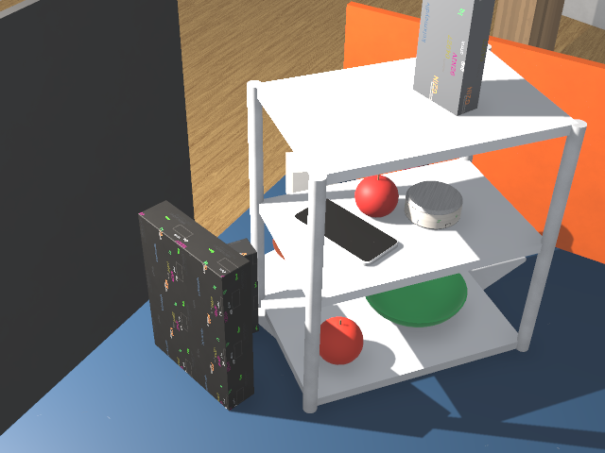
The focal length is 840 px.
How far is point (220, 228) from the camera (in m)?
2.957
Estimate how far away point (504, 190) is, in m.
1.793
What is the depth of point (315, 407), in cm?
123.9
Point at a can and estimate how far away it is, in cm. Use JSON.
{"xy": [433, 205], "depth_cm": 123.2}
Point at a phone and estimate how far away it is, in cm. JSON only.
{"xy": [352, 234], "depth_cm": 121.7}
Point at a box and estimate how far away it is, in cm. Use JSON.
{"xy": [199, 302], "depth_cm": 115.9}
